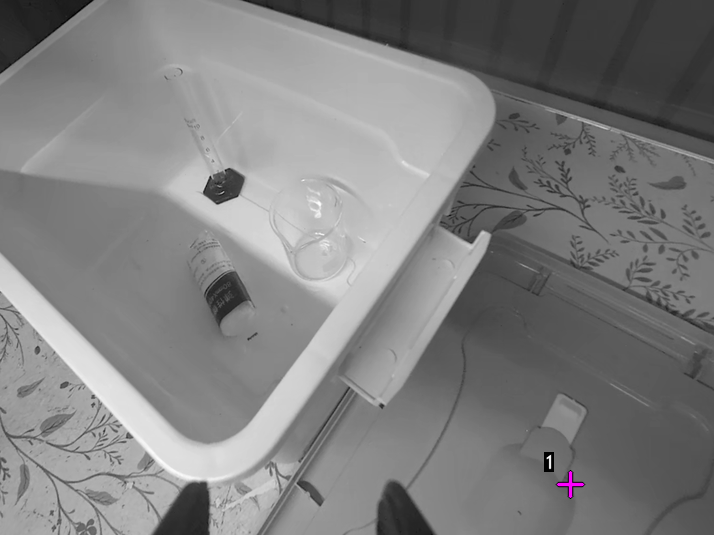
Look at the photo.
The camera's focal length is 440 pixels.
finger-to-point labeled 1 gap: 27 cm
